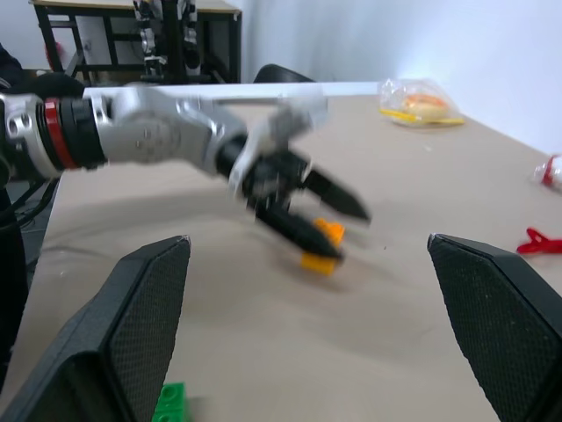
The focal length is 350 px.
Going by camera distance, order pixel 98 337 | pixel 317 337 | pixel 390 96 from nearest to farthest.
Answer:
pixel 98 337 < pixel 317 337 < pixel 390 96

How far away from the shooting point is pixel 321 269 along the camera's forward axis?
1.039 feet

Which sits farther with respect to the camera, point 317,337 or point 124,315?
point 317,337

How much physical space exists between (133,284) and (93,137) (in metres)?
0.254

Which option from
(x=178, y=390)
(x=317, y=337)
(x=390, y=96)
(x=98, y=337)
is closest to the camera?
(x=98, y=337)

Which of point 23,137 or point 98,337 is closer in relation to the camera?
point 98,337

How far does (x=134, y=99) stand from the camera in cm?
28.0

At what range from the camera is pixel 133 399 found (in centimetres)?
6.4

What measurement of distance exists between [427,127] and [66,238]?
25.68 inches

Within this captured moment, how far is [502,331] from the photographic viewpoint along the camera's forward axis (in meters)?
0.070

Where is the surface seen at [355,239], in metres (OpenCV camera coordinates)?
(0.082, 0.031, 0.361)

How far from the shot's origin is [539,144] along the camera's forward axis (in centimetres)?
61.9

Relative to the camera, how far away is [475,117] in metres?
0.722

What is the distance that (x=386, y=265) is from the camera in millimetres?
330

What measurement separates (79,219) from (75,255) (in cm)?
5.9

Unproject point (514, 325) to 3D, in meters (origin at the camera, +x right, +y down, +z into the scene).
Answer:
(0.047, 0.023, 0.067)

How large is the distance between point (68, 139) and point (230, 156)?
0.130 metres

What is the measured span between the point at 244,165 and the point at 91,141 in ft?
0.413

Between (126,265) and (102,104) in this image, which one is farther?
(102,104)

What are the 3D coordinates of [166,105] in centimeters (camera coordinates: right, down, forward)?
(-9.3, -8.8, 29.1)

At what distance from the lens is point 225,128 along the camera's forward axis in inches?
12.05

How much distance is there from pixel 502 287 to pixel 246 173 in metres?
0.234

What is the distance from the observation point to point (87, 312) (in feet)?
0.205
